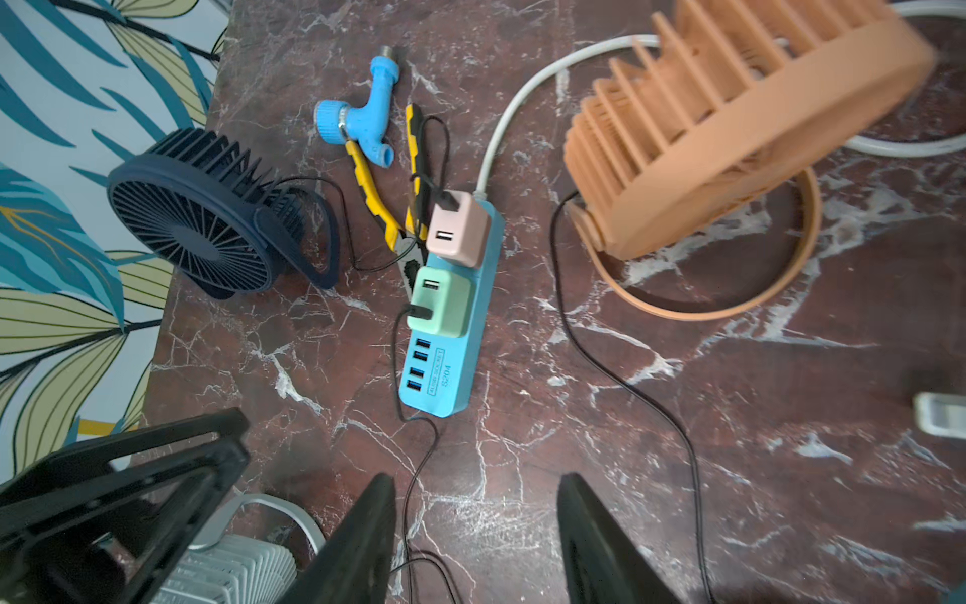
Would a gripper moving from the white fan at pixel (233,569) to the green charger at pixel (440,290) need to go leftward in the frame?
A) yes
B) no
B
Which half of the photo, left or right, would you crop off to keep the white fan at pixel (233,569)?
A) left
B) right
B
